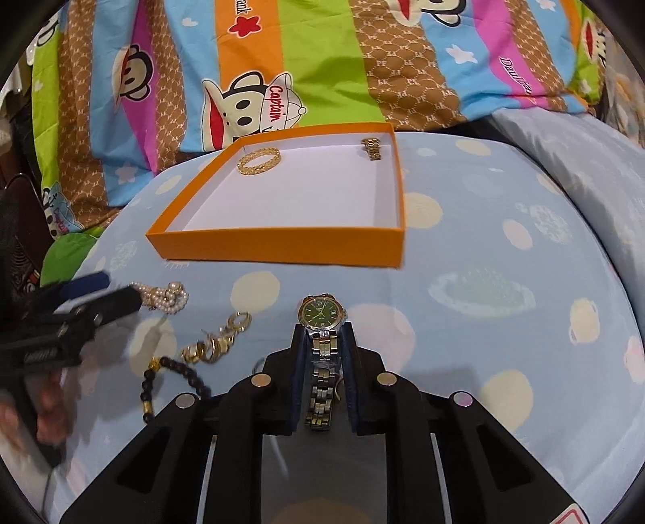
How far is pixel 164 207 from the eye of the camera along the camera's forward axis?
28.3cm

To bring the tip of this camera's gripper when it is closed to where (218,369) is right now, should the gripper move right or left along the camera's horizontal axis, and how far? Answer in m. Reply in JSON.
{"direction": "left", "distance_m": 0.063}

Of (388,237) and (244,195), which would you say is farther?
(244,195)

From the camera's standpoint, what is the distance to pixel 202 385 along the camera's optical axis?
0.120 metres

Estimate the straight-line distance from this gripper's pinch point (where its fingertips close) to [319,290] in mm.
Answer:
35

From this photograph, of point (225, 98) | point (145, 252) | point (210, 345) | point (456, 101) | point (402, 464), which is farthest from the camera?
point (225, 98)

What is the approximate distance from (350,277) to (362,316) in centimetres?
2.8

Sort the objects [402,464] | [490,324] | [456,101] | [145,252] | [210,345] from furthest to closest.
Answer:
[456,101], [145,252], [210,345], [490,324], [402,464]

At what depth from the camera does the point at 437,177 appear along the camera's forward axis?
0.215 m

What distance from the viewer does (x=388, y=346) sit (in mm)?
123

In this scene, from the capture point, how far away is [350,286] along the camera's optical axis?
0.152 metres

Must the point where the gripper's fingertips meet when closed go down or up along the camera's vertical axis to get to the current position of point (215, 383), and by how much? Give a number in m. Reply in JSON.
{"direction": "down", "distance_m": 0.029}

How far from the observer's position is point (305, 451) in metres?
0.096

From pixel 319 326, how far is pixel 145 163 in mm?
658

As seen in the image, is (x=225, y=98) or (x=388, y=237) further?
(x=225, y=98)

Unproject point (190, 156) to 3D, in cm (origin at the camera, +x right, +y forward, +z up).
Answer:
(-28.5, 44.1, 24.6)

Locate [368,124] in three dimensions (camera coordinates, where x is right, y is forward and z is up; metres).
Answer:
(0.054, 0.263, 0.178)

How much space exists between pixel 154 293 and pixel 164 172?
14.06 inches

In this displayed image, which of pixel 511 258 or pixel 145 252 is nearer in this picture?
pixel 511 258

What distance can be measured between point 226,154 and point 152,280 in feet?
0.611

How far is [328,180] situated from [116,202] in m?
0.581

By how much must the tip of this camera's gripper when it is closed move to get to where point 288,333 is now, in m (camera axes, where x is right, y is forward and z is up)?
(-0.021, 0.009, 0.001)

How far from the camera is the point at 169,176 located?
363 mm

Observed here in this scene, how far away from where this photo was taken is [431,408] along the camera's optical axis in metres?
0.065

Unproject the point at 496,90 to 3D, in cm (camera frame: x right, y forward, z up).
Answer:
(30.7, 27.3, 32.1)

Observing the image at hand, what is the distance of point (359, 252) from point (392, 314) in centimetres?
4.2

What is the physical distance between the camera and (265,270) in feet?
0.563
